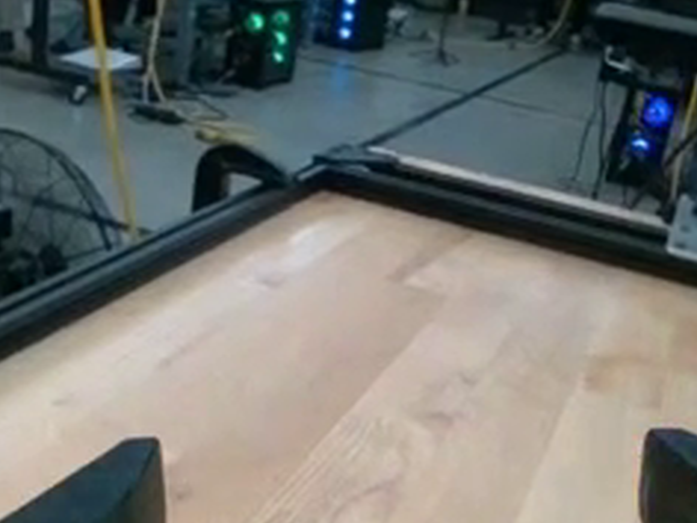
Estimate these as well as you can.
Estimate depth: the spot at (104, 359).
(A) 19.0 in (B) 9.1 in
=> A
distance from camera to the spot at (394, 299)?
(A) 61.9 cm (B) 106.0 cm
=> A
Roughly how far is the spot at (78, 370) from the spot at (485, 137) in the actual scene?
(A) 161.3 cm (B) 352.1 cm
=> B
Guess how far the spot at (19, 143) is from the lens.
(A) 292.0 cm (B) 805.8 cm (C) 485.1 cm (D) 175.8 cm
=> D
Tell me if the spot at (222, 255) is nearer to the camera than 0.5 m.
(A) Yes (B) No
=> B
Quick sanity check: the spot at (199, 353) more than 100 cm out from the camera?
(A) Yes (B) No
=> B
